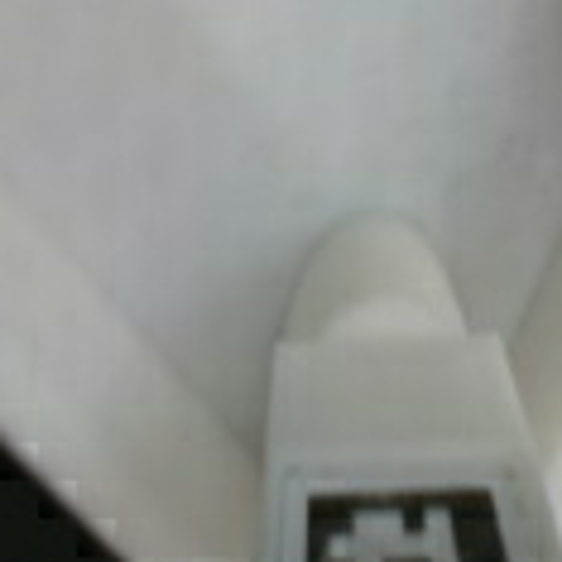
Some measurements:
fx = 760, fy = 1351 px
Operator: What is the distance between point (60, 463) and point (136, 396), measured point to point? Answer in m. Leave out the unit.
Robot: 0.016
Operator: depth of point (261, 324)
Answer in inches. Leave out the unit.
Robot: 5.2
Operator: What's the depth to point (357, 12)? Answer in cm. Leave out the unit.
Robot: 12.2
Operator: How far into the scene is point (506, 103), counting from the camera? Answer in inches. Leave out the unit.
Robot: 4.8
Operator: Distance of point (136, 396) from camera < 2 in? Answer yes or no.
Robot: No.
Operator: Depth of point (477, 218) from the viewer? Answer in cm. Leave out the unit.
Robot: 12.7
